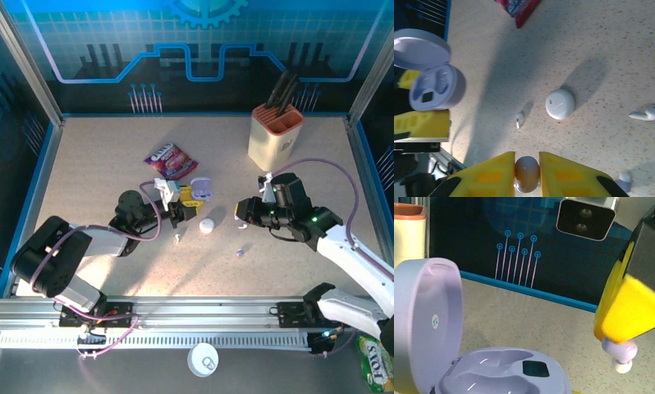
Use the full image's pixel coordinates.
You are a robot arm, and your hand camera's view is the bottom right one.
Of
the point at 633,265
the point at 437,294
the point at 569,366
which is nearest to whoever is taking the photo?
the point at 437,294

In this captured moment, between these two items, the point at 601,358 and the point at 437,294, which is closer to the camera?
the point at 437,294

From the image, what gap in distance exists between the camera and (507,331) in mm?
503

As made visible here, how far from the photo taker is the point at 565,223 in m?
0.229

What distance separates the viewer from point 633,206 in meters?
0.207

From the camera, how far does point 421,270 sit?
2.55 inches

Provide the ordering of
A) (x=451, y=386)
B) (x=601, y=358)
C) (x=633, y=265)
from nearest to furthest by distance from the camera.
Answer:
(x=451, y=386) → (x=633, y=265) → (x=601, y=358)

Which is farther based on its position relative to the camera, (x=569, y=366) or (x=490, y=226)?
(x=490, y=226)

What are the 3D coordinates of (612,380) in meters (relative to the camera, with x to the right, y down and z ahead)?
(0.136, 0.132, 0.419)

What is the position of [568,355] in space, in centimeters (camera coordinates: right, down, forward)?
(7.5, 10.4, 46.1)

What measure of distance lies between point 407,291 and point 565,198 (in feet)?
0.568

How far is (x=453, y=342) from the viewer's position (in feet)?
0.331

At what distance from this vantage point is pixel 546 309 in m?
0.627

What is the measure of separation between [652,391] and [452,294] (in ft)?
1.335

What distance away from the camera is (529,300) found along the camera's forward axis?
65.8 centimetres

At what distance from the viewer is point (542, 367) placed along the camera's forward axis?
8.6 centimetres

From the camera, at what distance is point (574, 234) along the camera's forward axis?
0.238 meters

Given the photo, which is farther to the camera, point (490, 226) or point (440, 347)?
point (490, 226)

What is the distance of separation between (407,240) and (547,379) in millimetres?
313

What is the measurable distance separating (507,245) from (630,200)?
55.7cm

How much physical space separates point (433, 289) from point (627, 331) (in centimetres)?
11.9

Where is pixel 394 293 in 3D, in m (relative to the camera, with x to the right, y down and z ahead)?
(-0.030, -0.001, 0.059)

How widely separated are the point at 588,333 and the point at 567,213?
0.373 metres
